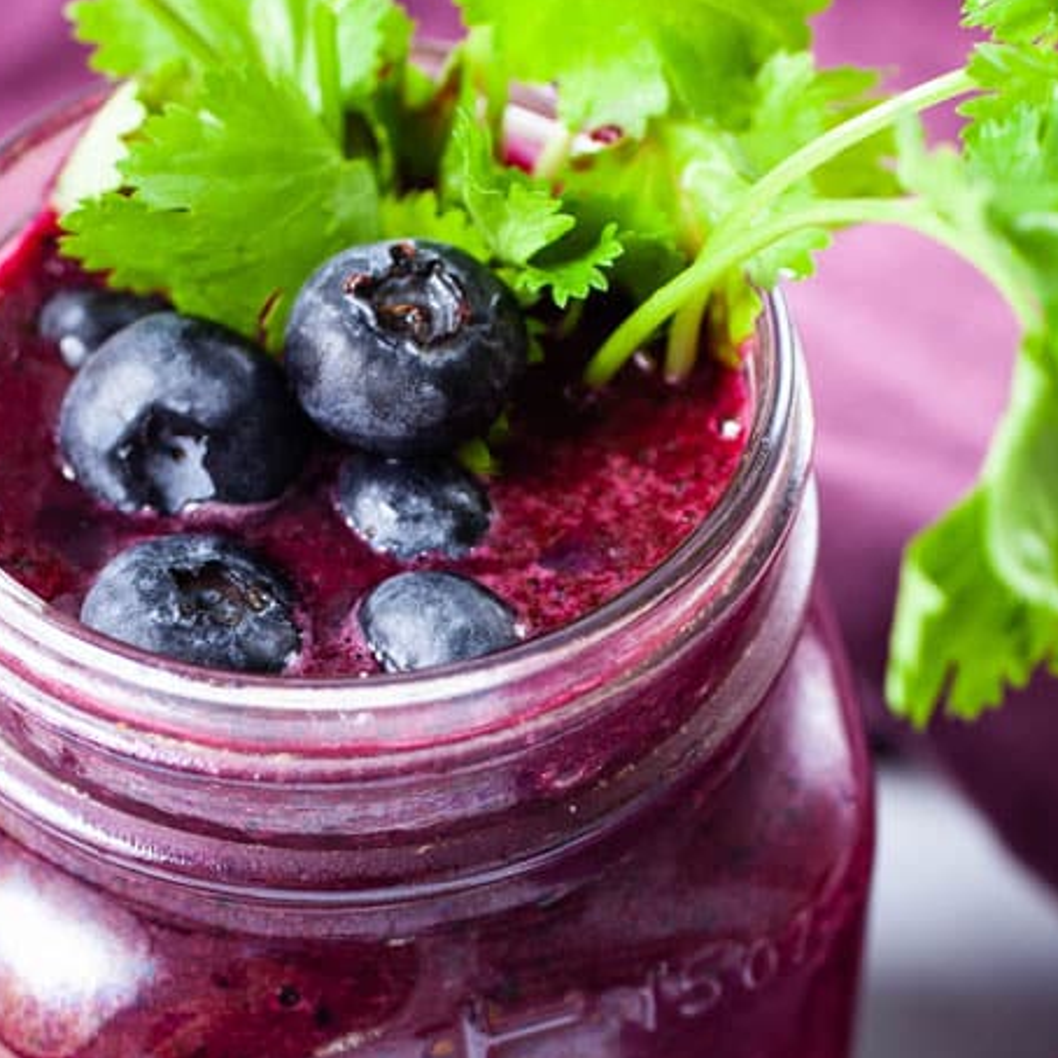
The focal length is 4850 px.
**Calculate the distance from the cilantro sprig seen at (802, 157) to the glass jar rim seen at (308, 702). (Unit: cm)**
5.4 centimeters

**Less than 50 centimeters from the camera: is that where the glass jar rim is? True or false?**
true

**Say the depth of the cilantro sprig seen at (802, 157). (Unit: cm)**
35.4 centimeters

